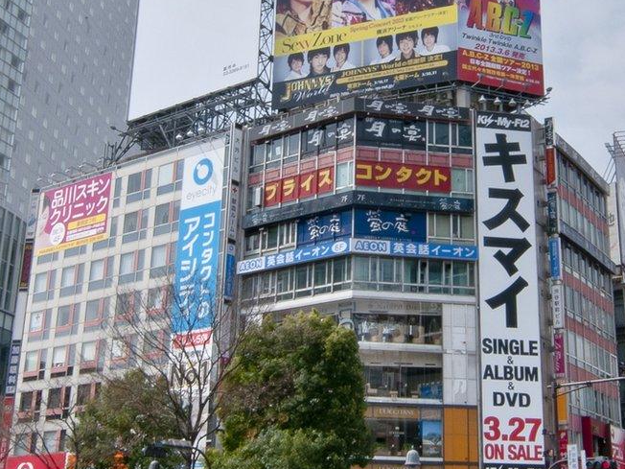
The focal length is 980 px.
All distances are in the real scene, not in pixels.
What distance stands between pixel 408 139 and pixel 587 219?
15023 millimetres

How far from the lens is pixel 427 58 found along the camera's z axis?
178 feet

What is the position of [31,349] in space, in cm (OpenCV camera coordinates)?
(-1825, 751, 6531)

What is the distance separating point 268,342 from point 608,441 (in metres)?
27.6

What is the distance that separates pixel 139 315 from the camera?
169ft

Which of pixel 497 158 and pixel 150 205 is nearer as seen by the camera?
pixel 497 158

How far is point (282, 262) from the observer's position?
53.6 metres

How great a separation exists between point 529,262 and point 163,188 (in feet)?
77.7

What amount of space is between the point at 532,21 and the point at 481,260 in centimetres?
1521

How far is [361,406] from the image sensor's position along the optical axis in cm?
4025

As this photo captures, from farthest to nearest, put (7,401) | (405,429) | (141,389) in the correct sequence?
(7,401), (405,429), (141,389)

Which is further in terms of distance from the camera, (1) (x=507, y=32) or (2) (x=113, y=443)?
(1) (x=507, y=32)

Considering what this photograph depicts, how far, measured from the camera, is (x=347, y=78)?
55644 mm

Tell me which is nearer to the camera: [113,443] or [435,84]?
[113,443]

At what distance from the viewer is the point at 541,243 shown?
5280 centimetres

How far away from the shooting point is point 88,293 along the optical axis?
63.5m

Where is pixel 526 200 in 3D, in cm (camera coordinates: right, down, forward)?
(1154, -181, 5217)

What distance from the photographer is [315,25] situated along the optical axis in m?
57.5

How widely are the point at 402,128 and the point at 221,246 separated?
1201cm

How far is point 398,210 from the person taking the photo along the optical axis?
2037 inches

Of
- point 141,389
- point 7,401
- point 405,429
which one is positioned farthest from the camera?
point 7,401

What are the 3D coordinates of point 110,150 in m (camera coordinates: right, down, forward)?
(-14.36, -6.06, 71.67)

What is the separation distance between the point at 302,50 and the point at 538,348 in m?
21.9
